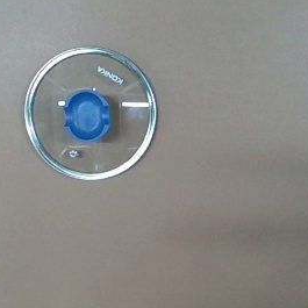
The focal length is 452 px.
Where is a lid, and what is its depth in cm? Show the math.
Pixel: (91, 114)
Edge pixels: (90, 46), (90, 179)
Apparent size = 179 − 46 = 133 px
Physical size ≈ 17.2 cm
Depth = focal length × physical size / apparent size = 452 × 17.2 / 133 = 58.5 cm
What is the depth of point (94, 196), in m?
0.622
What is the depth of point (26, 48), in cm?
58.1
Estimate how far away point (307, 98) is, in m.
0.583
